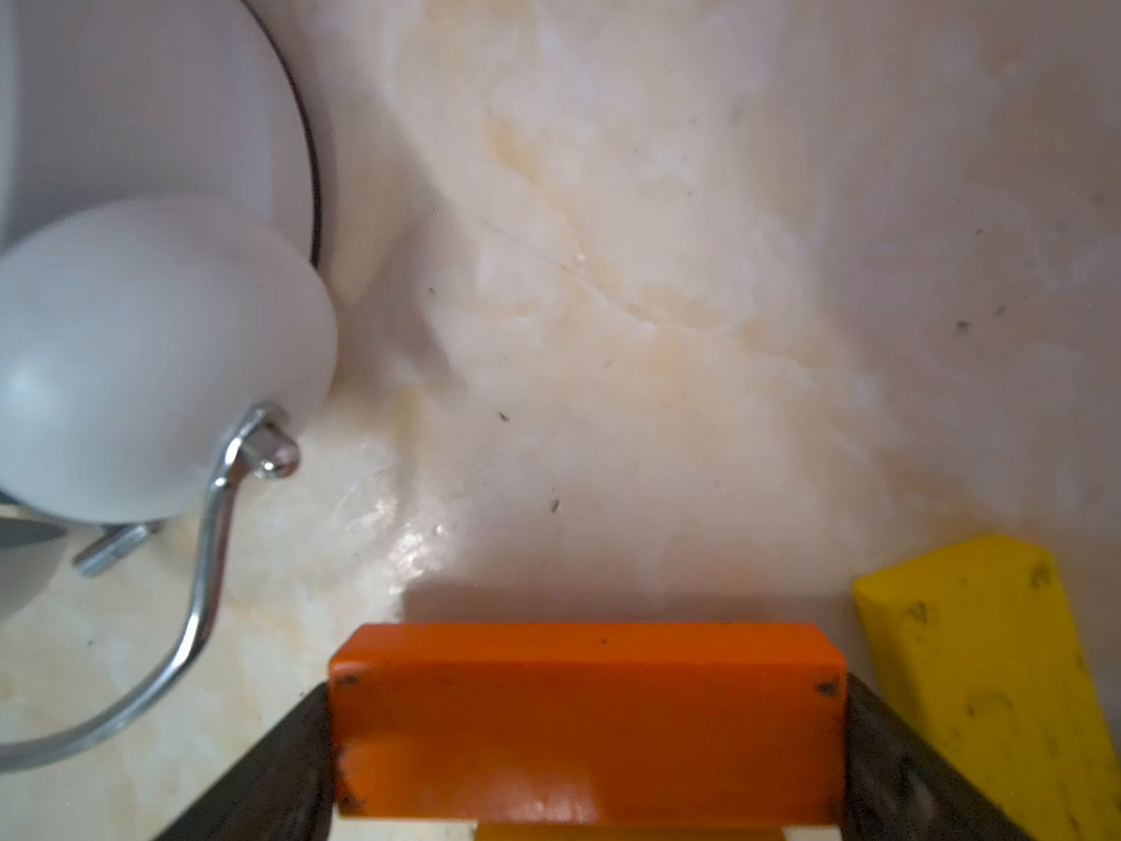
(1) In a pixel editor, which arrow, right or left, would you hold to drag a marker placed on the yellow bar at 984,689 over to the white clock?
Solution: Left.
(2) A laser rangefinder at the camera fires one pulse that strikes both the white clock and the orange bar at 584,735. Does the reflection off the white clock come back later?
Solution: No.
(3) With the photo rotated by one half turn, is the white clock to the left or right of the orange bar at 584,735?
Solution: Right.
(4) Suppose the yellow bar at 984,689 and the white clock were aligned directly in front of the lens, one behind the other. Which would hide the other, the yellow bar at 984,689 or the white clock?
Solution: The white clock.
